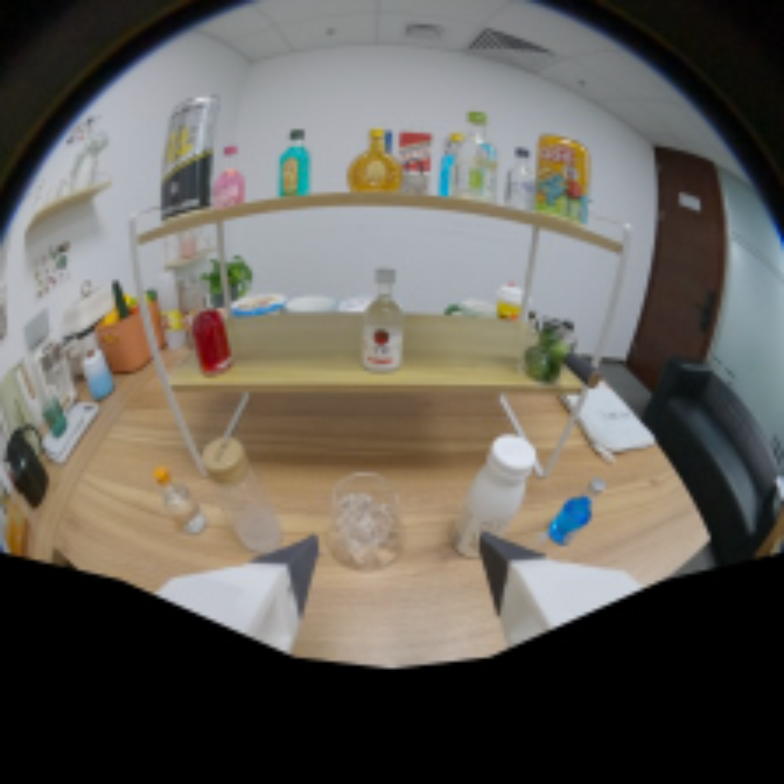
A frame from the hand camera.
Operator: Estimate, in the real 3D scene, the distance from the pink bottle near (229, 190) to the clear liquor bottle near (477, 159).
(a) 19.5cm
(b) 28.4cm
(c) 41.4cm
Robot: b
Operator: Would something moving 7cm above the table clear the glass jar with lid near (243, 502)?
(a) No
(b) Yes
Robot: a
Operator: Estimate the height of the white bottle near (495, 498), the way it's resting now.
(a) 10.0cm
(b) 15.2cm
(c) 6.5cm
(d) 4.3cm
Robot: b
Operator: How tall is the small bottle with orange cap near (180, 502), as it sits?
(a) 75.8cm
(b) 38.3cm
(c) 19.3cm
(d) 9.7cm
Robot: d
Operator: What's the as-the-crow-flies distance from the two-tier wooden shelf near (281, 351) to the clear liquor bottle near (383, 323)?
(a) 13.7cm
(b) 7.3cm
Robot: a
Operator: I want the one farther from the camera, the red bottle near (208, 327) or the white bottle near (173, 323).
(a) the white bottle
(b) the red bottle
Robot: a
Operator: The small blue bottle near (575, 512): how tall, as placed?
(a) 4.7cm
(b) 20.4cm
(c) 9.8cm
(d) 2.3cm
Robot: c
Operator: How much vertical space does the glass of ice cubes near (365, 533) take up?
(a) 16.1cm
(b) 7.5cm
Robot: b
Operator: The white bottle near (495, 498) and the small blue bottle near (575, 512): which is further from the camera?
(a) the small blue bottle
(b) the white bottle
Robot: a
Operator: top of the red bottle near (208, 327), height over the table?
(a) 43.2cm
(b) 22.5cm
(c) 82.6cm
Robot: b
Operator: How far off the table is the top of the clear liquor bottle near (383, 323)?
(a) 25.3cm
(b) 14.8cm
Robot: a
